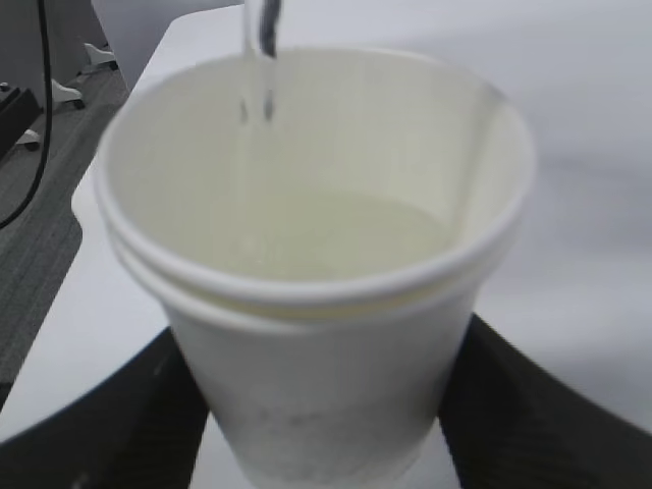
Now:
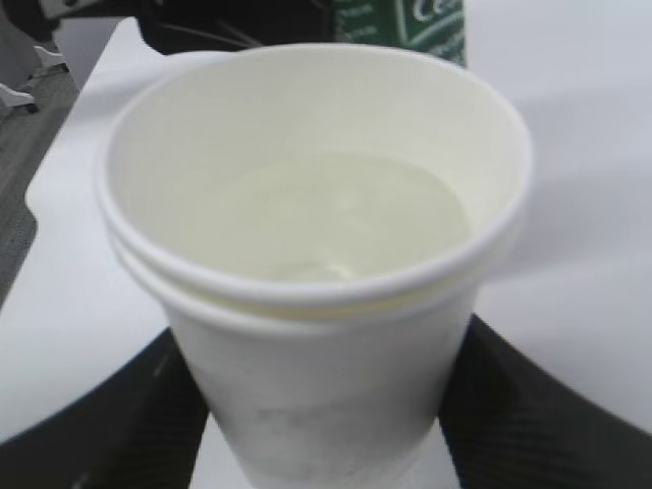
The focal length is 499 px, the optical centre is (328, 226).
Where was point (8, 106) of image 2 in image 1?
[57, 101]
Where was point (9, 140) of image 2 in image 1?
[56, 134]
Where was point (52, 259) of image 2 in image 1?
[94, 271]
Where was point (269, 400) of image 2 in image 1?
moved
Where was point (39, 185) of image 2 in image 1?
[84, 189]
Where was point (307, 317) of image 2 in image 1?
moved
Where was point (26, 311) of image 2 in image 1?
[64, 329]
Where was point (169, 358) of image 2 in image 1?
on the gripper
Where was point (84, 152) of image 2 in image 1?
hidden
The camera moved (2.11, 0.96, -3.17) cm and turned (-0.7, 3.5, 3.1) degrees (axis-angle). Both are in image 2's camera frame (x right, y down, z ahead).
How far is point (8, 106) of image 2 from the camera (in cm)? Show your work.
Same point in image 1: (57, 101)
Lens distortion: small
Corrected for the turn = (57, 101) rotated by (0.7, -3.5, -3.1) degrees = (8, 106)
Parallax in x = 8 − 8 = 0 px, too small to triangulate
Depth ≈ 273.6 cm
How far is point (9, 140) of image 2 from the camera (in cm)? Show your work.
Same point in image 1: (56, 134)
Lens distortion: small
Corrected for the turn = (56, 134) rotated by (0.7, -3.5, -3.1) degrees = (9, 140)
Parallax in x = 9 − 9 = 0 px, too small to triangulate
Depth ≈ 248.0 cm
